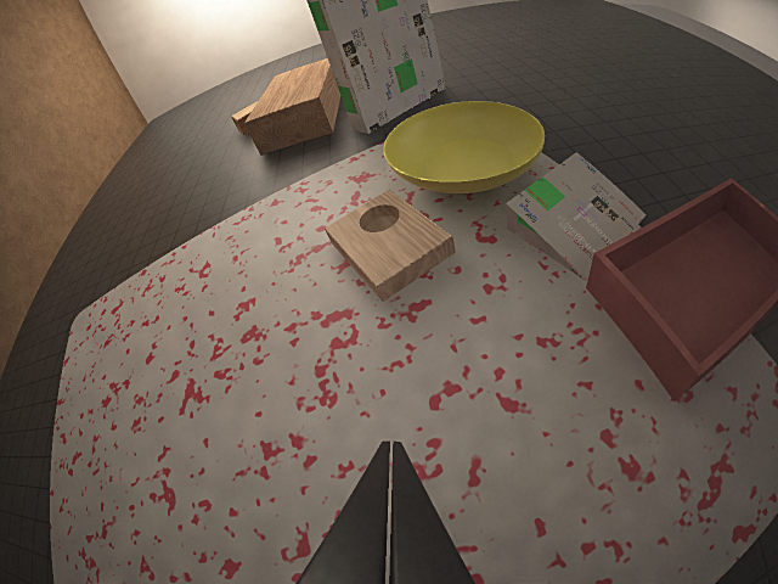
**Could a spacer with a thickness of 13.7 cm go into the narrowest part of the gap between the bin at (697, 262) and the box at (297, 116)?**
yes

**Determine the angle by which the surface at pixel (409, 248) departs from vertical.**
90°

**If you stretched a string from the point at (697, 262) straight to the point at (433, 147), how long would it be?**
20.3 cm

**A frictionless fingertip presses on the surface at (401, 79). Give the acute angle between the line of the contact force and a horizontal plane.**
0°

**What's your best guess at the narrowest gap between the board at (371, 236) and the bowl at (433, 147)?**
1.1 cm

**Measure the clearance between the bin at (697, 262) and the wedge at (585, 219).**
0.4 cm

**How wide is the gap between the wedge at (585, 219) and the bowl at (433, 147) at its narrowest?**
1.0 cm

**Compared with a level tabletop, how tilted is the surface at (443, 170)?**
0°

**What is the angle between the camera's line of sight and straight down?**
41°

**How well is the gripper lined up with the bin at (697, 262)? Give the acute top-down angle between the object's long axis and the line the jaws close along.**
22°

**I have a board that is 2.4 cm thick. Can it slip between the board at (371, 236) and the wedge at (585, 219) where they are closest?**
yes

